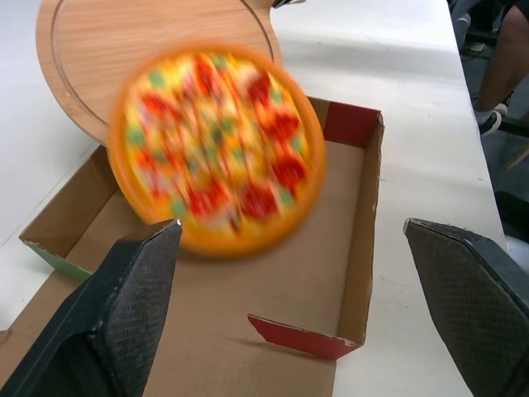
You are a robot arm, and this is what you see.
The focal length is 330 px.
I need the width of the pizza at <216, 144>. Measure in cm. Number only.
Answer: 15
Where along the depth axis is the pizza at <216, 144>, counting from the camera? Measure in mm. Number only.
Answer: 245
